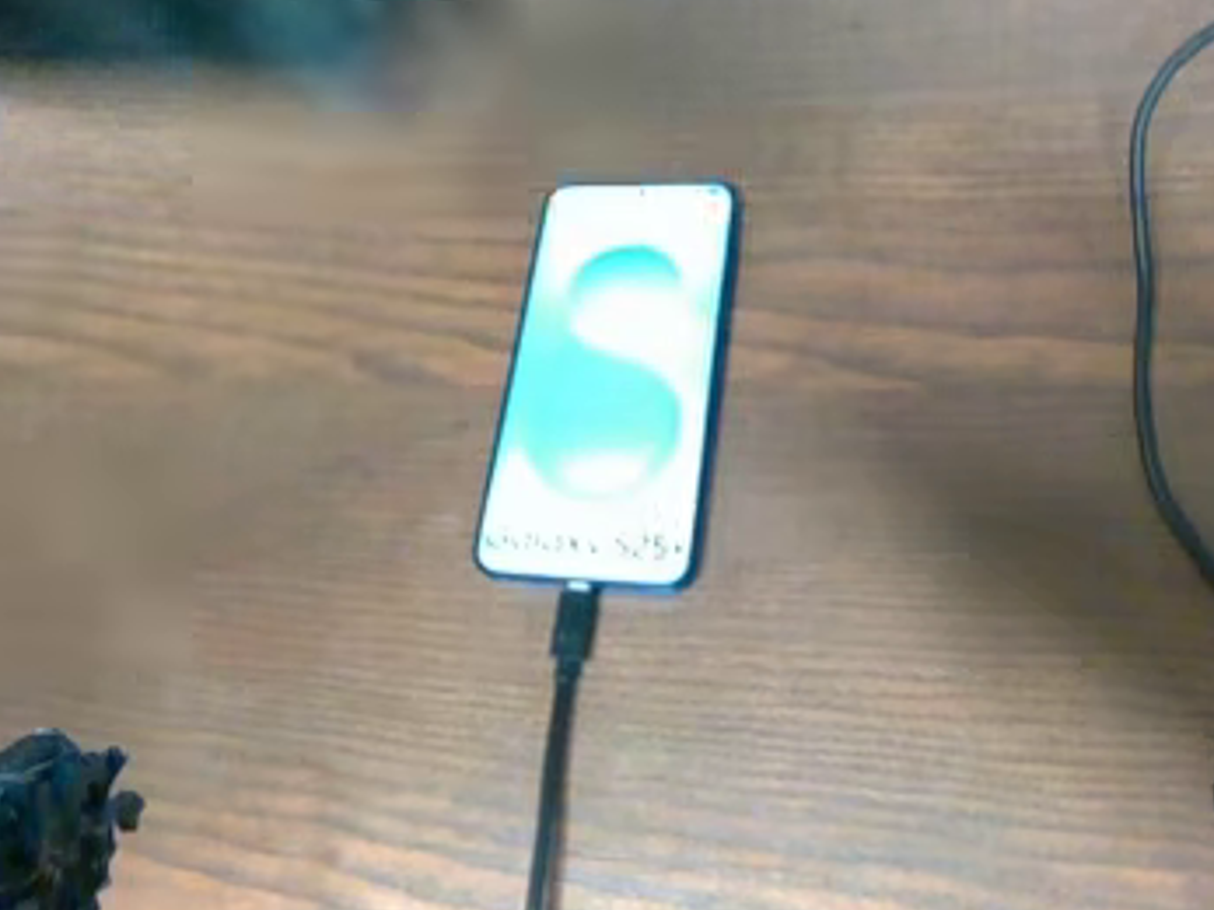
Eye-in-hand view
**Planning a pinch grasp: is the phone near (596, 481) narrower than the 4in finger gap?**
Yes.

